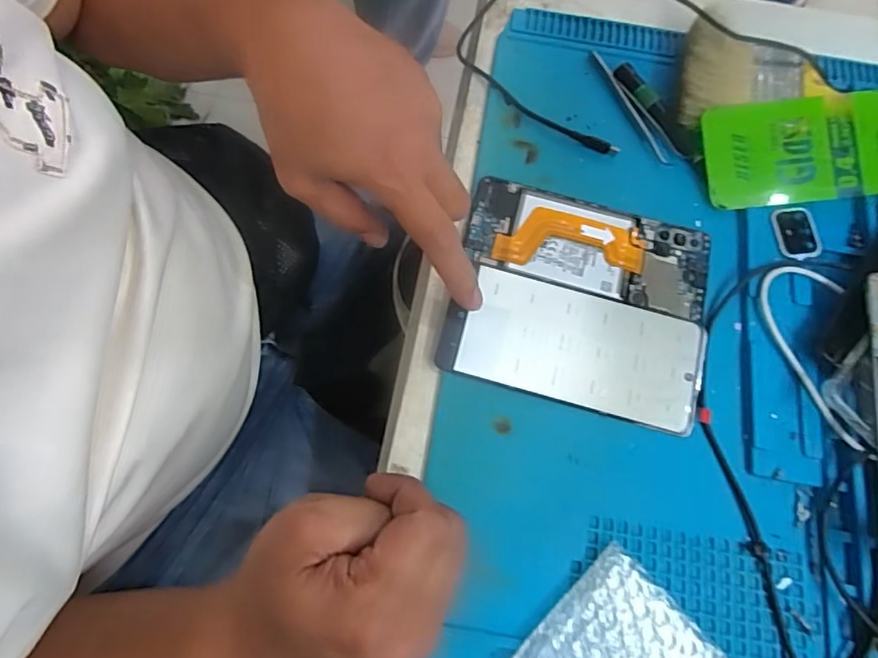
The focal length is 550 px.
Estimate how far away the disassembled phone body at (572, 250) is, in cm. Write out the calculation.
Opposite edges: (469, 219), (707, 279)
True size parallel to the image plane ≈ 16.2 cm
Apparent size = √((707 − 469)² + (279 − 219)²) = 245 px
Distance = focal length × true size / apparent size = 550 × 16.2 / 245 = 36.4 cm
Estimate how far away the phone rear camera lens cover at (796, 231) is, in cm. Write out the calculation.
Opposite edges: (789, 207), (803, 261)
True size parallel to the image plane ≈ 3.7 cm
Apparent size = √((803 − 789)² + (261 − 207)²) = 56 px
Distance = focal length × true size / apparent size = 550 × 3.7 / 56 = 36.3 cm
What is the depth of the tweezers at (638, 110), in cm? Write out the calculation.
Opposite edges: (592, 52), (673, 162)
True size parallel to the image plane ≈ 9.9 cm
Apparent size = √((673 − 592)² + (162 − 52)²) = 137 px
Distance = focal length × true size / apparent size = 550 × 9.9 / 137 = 39.7 cm
